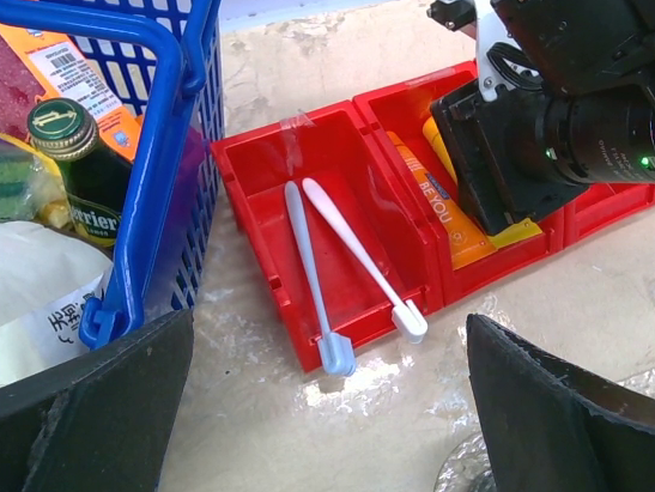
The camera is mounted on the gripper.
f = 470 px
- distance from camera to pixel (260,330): 14.9 in
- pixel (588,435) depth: 2.8 in
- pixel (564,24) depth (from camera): 7.1 in
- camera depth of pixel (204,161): 13.2 in
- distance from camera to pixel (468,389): 14.4 in
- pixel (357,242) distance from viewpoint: 14.8 in
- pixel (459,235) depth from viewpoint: 14.6 in
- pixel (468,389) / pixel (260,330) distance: 6.8 in
